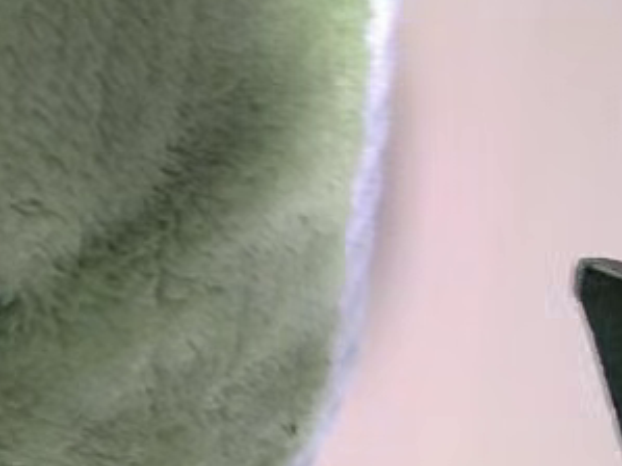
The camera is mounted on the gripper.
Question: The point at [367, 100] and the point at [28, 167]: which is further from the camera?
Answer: The point at [367, 100].

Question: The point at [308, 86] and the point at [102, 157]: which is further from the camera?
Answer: The point at [308, 86].

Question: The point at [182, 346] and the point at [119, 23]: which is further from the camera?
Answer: The point at [182, 346].

